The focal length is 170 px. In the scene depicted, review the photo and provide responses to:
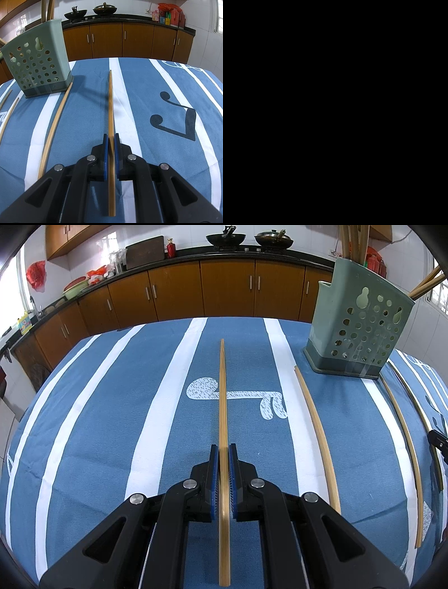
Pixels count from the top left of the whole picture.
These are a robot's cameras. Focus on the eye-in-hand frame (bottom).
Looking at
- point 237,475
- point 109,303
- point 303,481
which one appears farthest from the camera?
point 109,303

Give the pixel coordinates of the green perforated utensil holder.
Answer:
(361, 317)

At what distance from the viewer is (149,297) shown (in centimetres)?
103.3

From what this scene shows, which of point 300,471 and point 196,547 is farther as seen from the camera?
point 300,471

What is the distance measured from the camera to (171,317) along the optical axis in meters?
1.19

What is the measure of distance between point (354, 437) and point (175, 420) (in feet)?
0.57

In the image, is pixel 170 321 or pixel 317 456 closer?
pixel 317 456

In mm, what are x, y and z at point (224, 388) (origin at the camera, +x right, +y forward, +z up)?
(1, 170, 19)

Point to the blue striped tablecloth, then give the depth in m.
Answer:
(112, 407), 0.163 m

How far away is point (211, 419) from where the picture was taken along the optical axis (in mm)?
151

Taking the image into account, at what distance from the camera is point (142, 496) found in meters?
0.07

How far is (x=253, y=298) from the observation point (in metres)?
1.09

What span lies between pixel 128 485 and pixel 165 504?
7.5cm

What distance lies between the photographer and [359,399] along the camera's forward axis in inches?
6.33

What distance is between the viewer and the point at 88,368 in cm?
22.1

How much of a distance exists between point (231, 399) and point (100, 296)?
5.116 ft

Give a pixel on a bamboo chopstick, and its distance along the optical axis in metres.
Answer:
(222, 393), 0.165 metres

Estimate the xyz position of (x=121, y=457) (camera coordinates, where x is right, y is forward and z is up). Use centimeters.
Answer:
(-8.9, 12.7, -4.4)

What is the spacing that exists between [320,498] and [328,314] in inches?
6.84

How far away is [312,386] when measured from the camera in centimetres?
17.4
